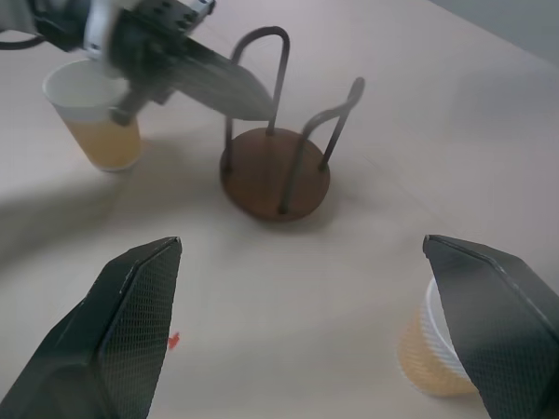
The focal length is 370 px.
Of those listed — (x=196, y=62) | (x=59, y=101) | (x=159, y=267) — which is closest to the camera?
(x=159, y=267)

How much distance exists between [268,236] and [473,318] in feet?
0.816

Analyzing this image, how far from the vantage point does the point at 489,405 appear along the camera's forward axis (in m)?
0.074

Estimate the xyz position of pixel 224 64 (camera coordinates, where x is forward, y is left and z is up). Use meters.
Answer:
(0.238, 0.036, 0.094)

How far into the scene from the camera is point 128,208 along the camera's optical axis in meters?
0.328

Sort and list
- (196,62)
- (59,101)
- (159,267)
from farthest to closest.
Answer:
(59,101) → (196,62) → (159,267)

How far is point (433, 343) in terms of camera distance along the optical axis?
220mm

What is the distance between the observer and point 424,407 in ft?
0.843

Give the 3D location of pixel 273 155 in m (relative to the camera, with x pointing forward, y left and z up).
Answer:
(0.374, 0.006, 0.055)

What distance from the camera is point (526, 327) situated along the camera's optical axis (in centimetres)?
6.6

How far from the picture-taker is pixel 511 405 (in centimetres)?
6.8

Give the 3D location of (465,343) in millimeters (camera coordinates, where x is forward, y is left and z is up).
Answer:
(82, -41, -30)

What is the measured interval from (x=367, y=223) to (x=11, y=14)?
1.010 feet

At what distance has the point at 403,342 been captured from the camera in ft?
0.883

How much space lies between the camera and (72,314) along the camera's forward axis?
63 millimetres

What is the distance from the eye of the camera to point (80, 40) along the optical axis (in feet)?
0.755

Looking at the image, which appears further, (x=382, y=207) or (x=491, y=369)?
(x=382, y=207)

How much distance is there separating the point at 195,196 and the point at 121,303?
281mm

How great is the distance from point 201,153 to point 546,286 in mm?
336

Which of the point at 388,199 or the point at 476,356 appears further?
the point at 388,199

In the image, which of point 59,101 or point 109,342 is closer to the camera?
point 109,342

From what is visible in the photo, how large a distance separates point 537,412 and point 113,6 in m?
0.256
